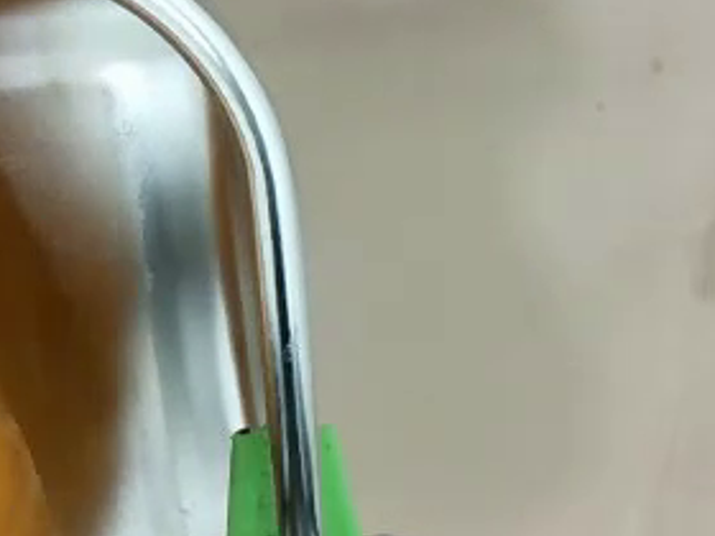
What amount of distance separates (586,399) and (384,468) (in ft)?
0.29

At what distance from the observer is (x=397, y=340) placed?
366mm

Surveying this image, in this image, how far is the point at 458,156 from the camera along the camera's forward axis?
0.34 meters

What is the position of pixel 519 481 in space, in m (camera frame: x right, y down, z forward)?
(0.071, 0.091, 0.390)

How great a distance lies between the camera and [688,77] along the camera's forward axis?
0.33 metres

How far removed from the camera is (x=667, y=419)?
1.253 feet

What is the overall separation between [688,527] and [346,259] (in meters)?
0.21

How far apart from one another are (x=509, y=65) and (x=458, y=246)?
0.07 m

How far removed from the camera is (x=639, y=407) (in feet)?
1.25

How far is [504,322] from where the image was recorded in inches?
14.37

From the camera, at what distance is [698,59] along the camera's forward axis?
33.1 centimetres

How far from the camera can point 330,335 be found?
0.36 m

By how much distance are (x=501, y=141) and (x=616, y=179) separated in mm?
48

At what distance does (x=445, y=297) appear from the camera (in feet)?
1.18

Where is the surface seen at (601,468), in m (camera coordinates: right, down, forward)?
(0.107, 0.086, 0.389)

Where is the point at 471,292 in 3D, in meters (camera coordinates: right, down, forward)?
(0.044, 0.009, 0.360)
